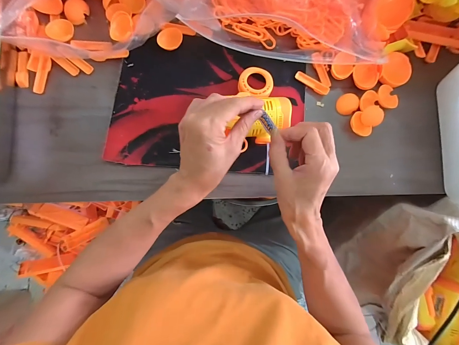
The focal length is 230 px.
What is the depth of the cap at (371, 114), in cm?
38.2
